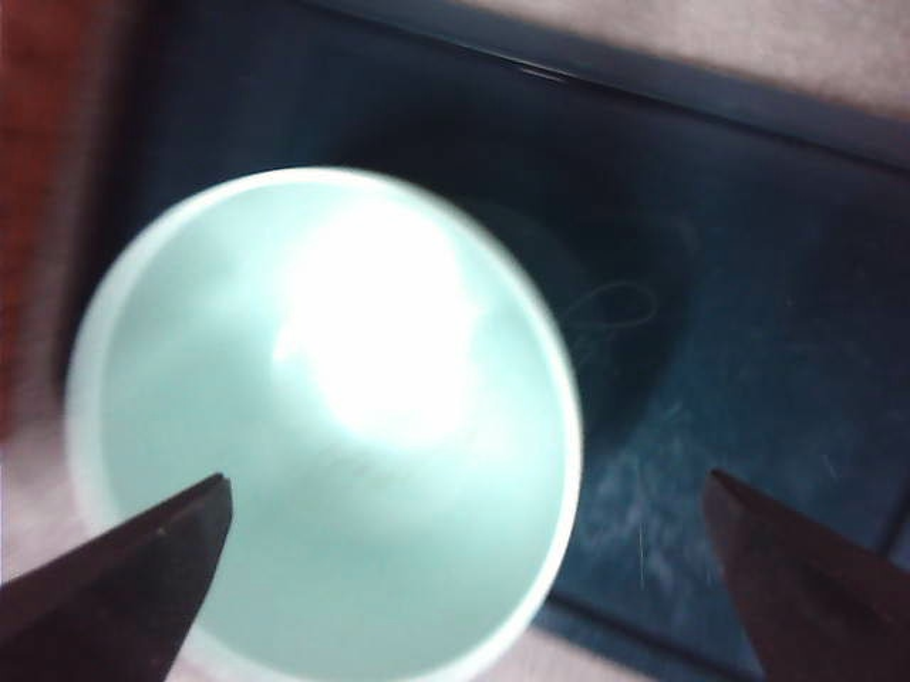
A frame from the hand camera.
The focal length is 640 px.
1. The gripper stays where it is. In which sideways direction in the picture should the plate seen at column 341, row 455 be moved to line up with it?
right
2. Would you say the gripper sits to the left of the bowl seen at column 286, row 428?
no
